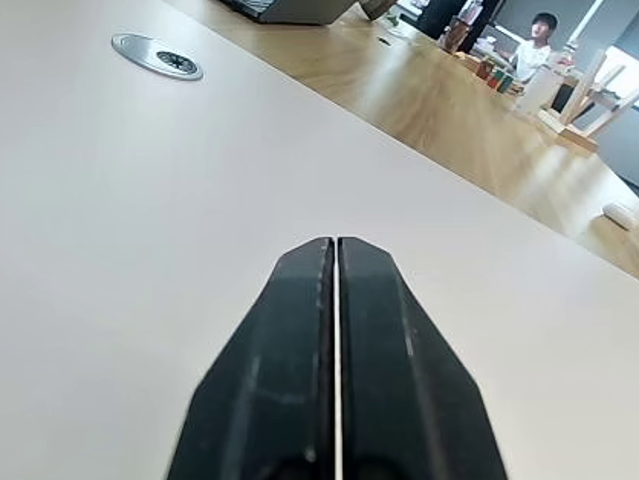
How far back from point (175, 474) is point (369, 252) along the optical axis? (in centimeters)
2.9 centimeters
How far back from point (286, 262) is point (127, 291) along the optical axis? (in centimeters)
7.8 centimeters
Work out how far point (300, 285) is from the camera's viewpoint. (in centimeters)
7.6 centimeters
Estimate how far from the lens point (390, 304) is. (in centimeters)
7.1 centimeters
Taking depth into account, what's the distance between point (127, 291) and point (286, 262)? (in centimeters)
10.0 centimeters
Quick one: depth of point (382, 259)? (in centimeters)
8.5 centimeters
